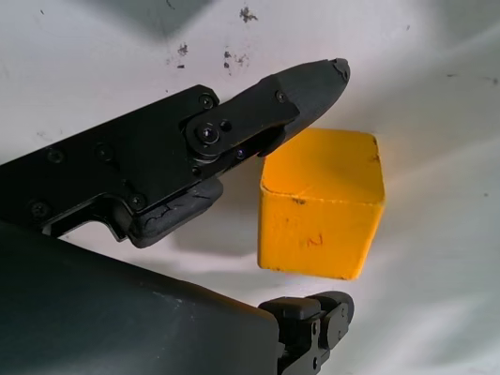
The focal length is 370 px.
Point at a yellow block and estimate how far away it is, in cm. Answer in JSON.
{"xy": [320, 202], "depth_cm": 13.8}
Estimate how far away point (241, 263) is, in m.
0.246
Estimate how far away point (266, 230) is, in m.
0.151
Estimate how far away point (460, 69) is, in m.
0.138
